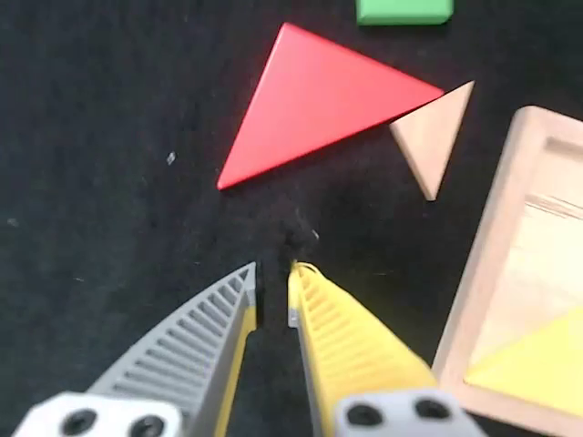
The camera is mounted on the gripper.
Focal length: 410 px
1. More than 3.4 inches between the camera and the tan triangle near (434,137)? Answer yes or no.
yes
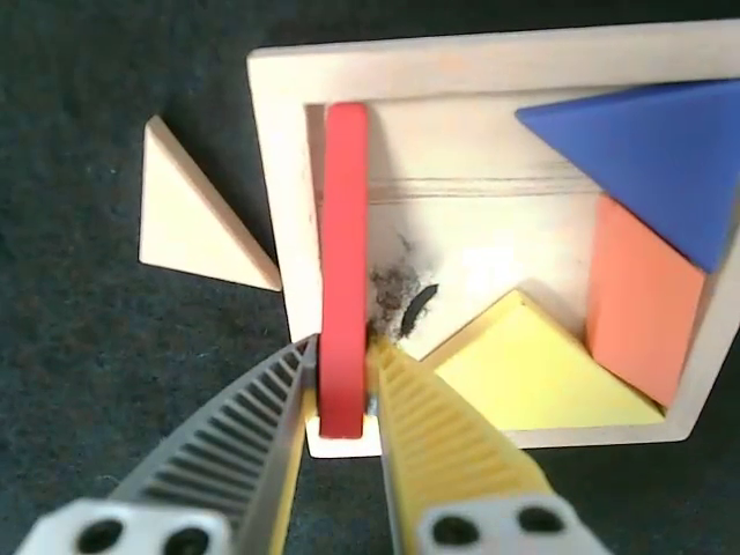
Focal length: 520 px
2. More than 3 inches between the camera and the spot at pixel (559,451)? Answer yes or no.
yes
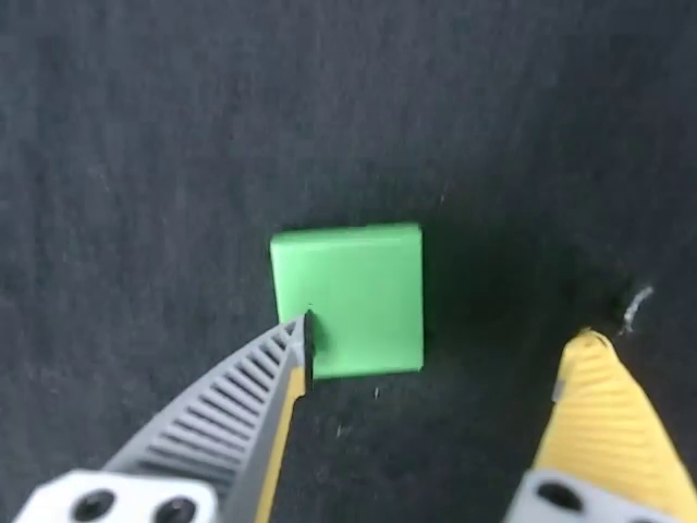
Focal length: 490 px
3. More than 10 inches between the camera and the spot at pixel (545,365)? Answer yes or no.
no
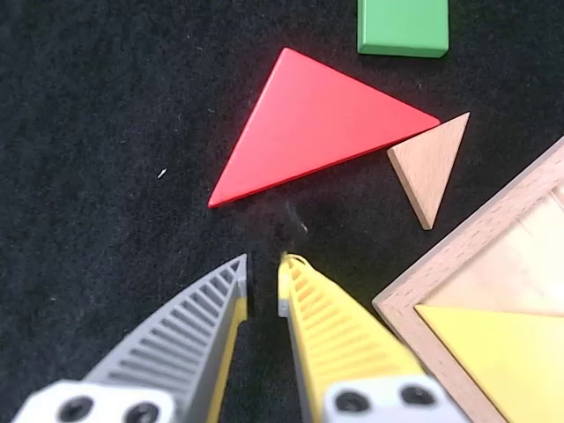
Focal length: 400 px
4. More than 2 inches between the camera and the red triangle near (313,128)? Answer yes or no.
yes
